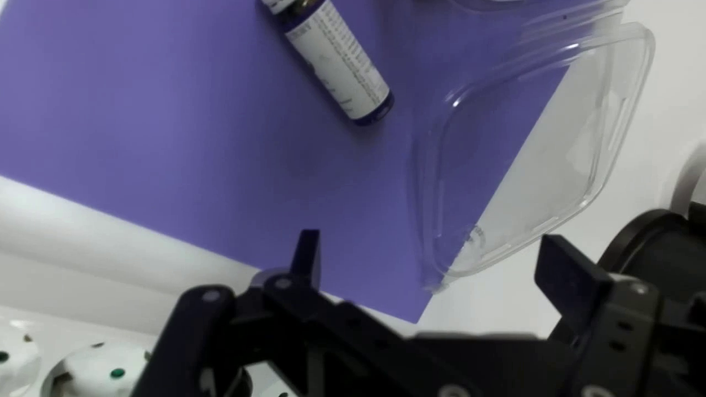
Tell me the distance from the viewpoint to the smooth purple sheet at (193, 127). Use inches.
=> Roughly 7.1 inches.
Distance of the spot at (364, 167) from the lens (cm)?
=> Roughly 22.5 centimeters.
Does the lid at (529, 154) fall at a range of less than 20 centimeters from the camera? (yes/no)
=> No.
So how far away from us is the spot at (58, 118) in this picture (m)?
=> Roughly 0.158 meters.
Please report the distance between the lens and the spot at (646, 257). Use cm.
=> Roughly 36.1 centimeters.
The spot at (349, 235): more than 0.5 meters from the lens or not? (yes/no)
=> No.
